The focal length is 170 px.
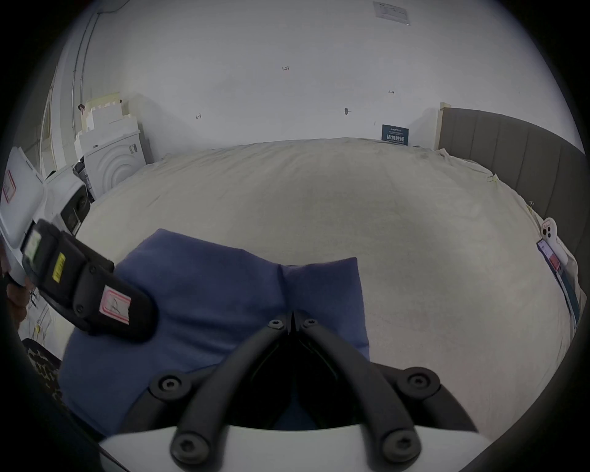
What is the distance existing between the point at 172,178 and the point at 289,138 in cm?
75.2

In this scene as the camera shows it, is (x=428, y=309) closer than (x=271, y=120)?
Yes

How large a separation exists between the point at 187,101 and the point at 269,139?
717 mm

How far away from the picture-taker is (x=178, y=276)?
0.426 ft

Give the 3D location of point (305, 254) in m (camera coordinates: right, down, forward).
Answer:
(0.010, 0.018, 0.174)

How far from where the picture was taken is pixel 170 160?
86.7cm

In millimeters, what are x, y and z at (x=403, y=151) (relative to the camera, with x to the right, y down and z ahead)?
(446, -353, 580)

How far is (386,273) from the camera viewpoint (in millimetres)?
148

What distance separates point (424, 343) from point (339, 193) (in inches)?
9.24

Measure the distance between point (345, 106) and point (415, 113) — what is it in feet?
1.447

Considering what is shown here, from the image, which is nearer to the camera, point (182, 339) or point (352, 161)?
point (182, 339)

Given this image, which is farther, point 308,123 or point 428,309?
point 308,123

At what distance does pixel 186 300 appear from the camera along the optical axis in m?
0.123

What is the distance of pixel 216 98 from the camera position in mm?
831

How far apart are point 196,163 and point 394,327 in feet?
2.388

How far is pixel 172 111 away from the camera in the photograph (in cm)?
88.1

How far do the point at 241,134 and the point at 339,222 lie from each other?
1084 millimetres

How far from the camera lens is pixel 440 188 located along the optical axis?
0.283 meters

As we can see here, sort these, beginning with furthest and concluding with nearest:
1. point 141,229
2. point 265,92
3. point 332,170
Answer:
point 265,92 > point 332,170 > point 141,229

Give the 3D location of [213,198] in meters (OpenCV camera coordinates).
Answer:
(-0.148, -0.069, 0.288)

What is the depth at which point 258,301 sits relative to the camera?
126 mm

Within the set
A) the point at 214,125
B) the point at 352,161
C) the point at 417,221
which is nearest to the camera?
the point at 417,221

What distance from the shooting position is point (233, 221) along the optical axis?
226 mm
